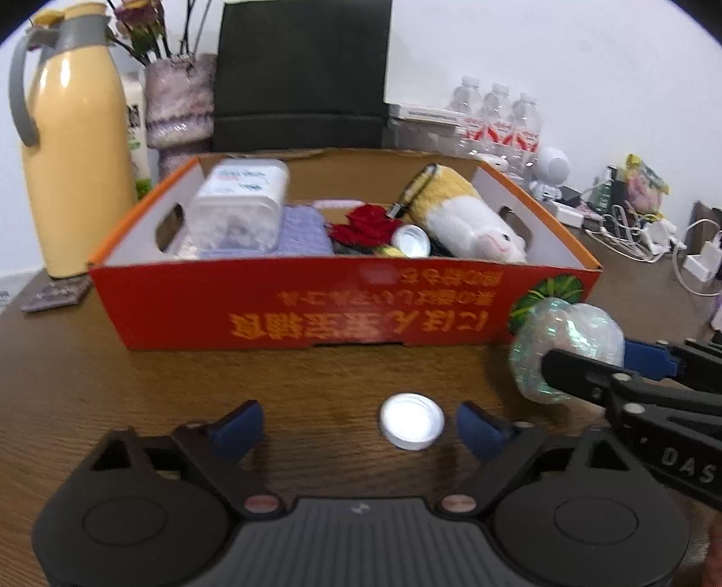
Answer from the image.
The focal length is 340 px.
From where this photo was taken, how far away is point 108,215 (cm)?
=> 26.3 cm
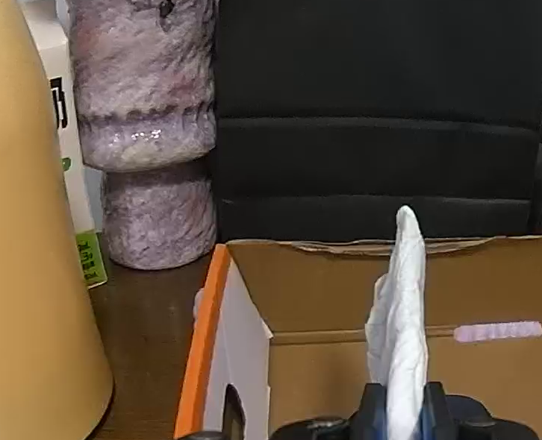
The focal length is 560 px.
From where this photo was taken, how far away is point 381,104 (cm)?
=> 40.6 cm
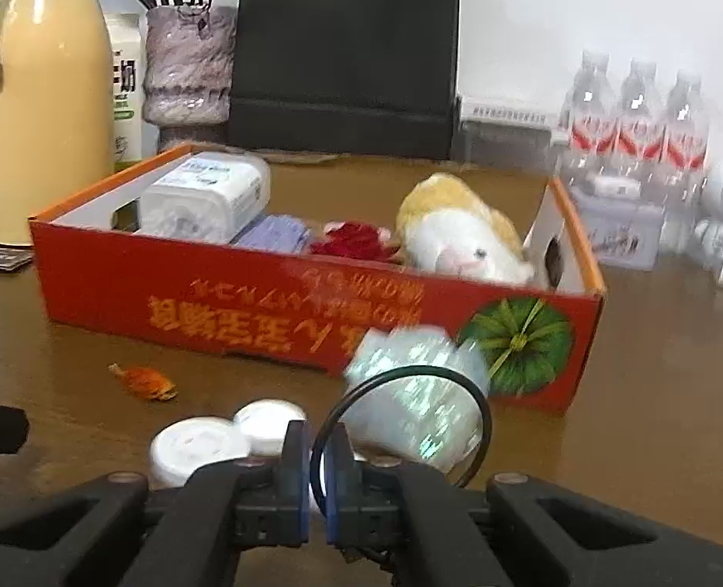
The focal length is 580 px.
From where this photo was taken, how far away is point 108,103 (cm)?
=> 49.4 cm
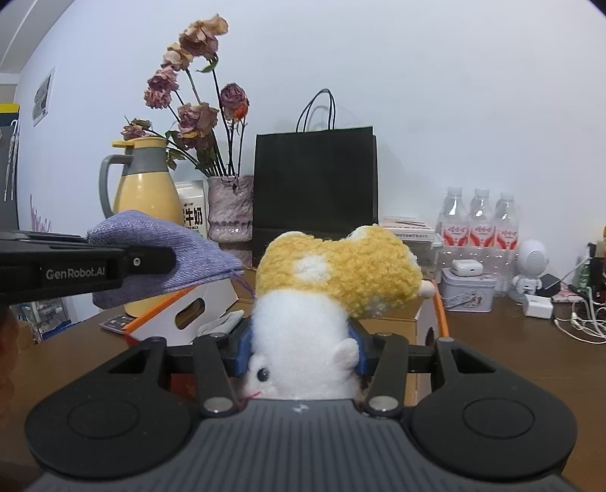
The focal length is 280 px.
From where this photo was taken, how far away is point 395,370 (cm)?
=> 7.1 cm
